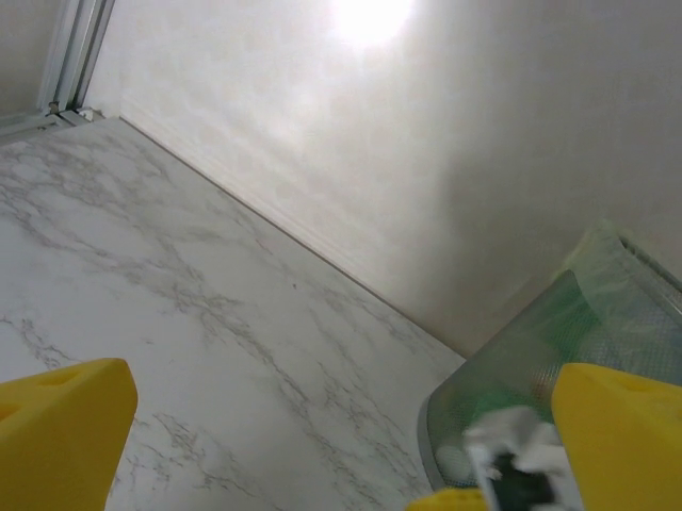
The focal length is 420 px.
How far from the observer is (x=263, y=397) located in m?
0.387

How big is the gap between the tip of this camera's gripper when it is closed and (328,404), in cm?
35.4

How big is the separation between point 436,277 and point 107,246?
1.378ft

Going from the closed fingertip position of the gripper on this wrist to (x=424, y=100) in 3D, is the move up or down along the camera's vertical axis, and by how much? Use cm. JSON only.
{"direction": "up", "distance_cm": 21.0}

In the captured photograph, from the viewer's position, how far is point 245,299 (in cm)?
46.4

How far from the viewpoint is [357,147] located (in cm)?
53.4

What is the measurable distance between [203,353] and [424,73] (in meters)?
0.385

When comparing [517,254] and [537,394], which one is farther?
[517,254]

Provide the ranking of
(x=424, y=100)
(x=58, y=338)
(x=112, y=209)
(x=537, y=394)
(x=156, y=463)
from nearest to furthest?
(x=156, y=463), (x=58, y=338), (x=537, y=394), (x=112, y=209), (x=424, y=100)

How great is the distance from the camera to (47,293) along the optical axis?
0.336 meters

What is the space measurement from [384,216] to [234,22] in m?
0.302

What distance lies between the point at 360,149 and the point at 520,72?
0.659 feet

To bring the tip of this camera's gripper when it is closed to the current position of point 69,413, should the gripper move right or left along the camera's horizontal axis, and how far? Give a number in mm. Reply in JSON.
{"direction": "left", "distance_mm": 50}

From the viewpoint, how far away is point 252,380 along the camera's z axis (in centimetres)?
39.2

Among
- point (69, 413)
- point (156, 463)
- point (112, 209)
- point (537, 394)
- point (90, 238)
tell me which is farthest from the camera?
point (112, 209)

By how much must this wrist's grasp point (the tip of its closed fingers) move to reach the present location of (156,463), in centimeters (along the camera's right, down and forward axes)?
(-13.2, 12.0, 20.0)

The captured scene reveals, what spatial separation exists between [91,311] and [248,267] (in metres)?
0.189

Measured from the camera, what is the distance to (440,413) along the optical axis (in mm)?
458

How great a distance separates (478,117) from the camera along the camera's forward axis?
1.601ft

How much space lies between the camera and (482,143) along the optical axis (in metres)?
0.501

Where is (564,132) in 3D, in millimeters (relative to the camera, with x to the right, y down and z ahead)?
(259, -140, 477)

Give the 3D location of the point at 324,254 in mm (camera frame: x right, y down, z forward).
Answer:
(-22, 2, 621)

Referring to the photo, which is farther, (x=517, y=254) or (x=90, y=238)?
(x=517, y=254)

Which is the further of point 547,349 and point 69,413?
point 547,349

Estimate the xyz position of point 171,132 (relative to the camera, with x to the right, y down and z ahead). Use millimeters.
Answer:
(-233, -168, 575)

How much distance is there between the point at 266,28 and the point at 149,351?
1.255 ft

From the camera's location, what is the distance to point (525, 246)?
555 millimetres
